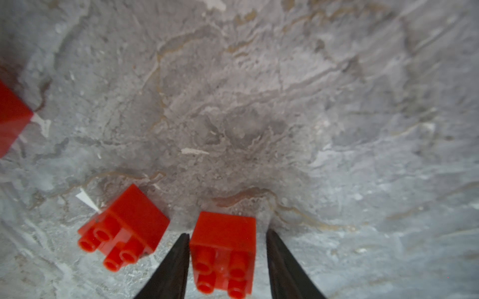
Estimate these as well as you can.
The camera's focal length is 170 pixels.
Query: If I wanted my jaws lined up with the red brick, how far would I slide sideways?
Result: Left by 0.004 m.
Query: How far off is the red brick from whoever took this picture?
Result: 0.077 m.
